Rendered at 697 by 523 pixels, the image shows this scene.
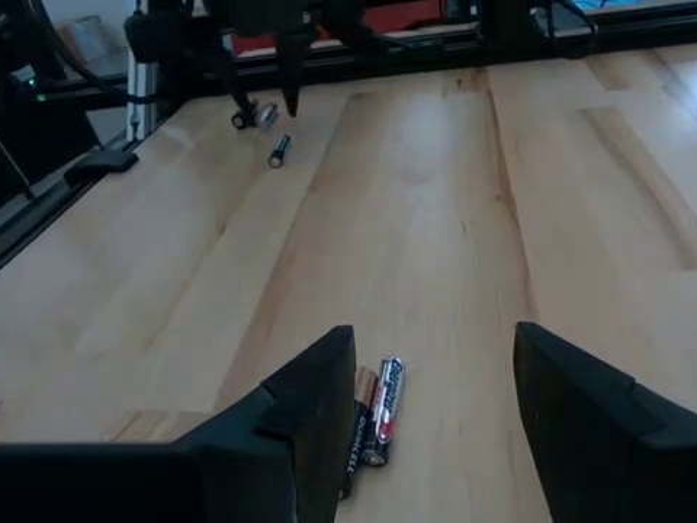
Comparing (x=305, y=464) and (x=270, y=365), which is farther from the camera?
(x=270, y=365)

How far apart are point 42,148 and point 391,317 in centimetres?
271.1

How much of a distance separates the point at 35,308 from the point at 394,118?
0.291 meters

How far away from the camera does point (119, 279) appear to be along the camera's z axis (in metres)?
0.289

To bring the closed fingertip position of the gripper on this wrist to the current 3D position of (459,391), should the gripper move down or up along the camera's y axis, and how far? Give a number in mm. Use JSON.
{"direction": "down", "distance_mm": 32}

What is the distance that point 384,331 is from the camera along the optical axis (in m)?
0.216

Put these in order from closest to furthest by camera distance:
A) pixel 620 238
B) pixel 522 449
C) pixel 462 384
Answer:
pixel 522 449 → pixel 462 384 → pixel 620 238

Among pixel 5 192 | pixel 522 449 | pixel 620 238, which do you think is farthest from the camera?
pixel 5 192

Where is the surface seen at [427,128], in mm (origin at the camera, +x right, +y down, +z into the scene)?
(64, -107, 378)

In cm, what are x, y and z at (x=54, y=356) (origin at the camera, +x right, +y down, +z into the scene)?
(-14.7, 4.8, 24.6)

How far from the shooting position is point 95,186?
40.0cm

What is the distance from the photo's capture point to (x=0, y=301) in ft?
0.965

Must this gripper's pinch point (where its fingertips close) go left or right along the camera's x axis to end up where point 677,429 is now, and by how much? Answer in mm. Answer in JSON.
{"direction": "right", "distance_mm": 24}

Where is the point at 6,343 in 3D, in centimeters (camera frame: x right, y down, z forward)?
(-18.0, 4.3, 26.2)

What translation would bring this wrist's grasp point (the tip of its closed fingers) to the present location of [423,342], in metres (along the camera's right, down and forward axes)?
(0.015, 0.016, 0.099)

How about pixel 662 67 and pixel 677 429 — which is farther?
pixel 662 67

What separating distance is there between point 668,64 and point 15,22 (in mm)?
697

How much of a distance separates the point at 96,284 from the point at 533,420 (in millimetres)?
273

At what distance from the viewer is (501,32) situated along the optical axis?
18.04 inches

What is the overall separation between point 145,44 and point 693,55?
1.518ft

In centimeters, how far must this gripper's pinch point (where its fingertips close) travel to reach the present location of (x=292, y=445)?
5.3

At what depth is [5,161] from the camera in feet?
7.368

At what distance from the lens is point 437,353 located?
0.658 feet

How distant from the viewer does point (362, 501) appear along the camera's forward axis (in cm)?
15.8

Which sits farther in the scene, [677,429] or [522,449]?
[522,449]

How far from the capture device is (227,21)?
0.373m

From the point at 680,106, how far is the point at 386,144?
22.1cm
